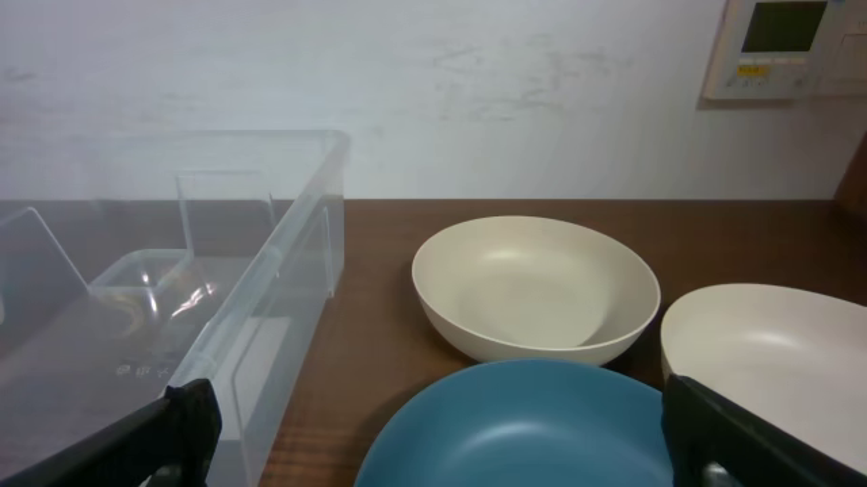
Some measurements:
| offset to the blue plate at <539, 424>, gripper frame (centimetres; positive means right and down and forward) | [+6.9, +14.9, +13.3] |
